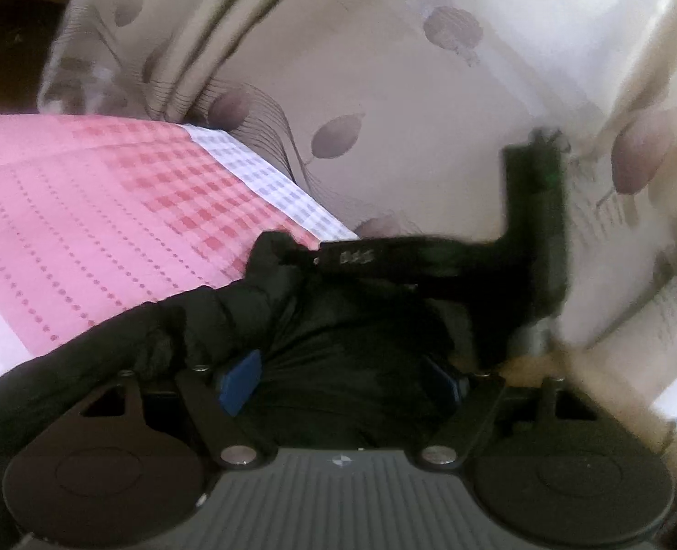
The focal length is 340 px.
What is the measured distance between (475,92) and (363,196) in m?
0.213

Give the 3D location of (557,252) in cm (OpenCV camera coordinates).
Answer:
(10.7, -1.1, 14.1)

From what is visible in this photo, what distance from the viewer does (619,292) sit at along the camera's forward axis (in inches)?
14.70

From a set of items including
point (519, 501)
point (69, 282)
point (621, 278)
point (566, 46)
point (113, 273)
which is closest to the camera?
point (519, 501)

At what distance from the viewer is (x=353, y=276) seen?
0.681ft

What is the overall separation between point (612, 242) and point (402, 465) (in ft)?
1.528

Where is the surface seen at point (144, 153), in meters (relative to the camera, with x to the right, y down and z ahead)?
(-0.172, -0.107, 0.252)

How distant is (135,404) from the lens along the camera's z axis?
69mm

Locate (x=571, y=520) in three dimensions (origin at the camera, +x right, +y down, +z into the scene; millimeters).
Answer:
(38, 40, 34)

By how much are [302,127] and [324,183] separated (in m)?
0.088

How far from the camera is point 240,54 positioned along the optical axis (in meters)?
0.373

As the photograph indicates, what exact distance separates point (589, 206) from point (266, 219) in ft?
1.247

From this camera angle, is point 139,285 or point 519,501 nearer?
point 519,501

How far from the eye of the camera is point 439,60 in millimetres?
367

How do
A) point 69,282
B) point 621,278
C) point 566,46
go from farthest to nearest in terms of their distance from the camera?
point 621,278 → point 566,46 → point 69,282

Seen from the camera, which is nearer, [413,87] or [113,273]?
[113,273]

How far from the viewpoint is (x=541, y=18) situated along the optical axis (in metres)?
0.300

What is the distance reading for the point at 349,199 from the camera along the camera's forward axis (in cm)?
46.7

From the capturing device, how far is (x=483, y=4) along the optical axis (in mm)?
314

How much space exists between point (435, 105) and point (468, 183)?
112 millimetres

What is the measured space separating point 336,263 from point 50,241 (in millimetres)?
168

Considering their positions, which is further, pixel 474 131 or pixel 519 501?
pixel 474 131

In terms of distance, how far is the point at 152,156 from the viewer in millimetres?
258
